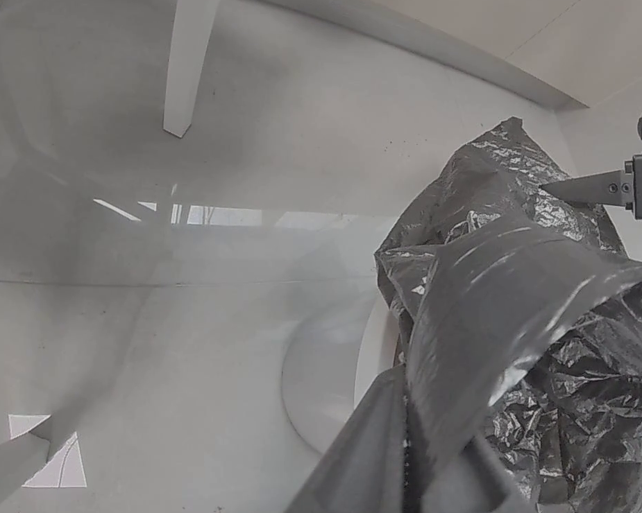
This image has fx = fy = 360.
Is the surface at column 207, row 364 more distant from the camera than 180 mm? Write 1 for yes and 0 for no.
1
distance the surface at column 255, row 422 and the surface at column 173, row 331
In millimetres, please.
126
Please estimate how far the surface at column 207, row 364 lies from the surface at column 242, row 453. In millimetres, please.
98
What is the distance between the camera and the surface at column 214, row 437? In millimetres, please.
356
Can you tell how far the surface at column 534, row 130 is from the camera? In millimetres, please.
804
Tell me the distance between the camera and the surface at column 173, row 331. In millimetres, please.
371
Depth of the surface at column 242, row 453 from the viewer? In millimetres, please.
361
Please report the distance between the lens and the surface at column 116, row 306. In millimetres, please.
353
